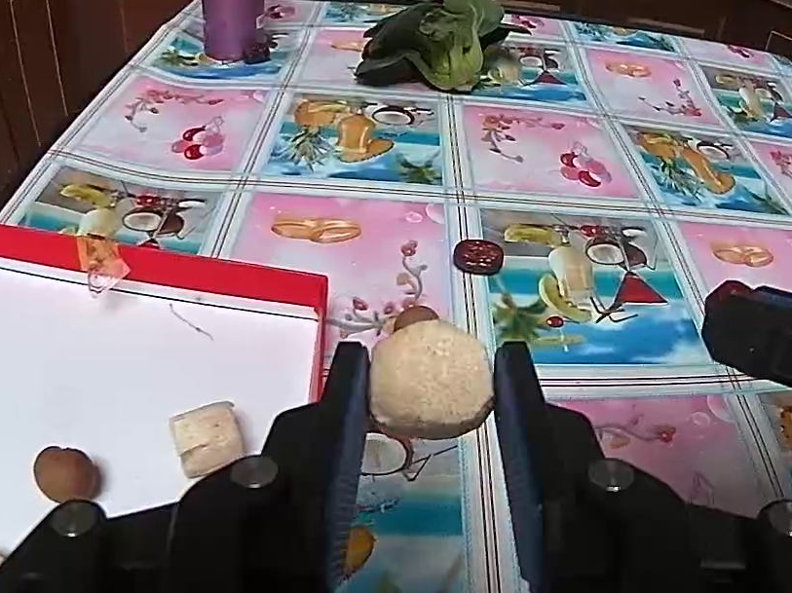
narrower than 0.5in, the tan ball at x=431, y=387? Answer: nope
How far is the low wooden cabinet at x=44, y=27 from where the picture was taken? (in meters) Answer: 1.23m
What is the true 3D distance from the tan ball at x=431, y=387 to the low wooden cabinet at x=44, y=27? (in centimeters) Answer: 155cm
